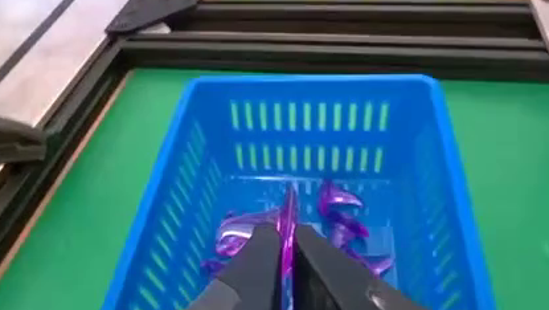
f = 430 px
How far into the scene is the surface at <423, 171>, counting from the camera?
17.8 centimeters
the depth at the surface at <20, 72>?
166.1 centimeters
Would you say the surface at <72, 105> lies more than 12 centimeters from where the camera is? (yes/no)
yes
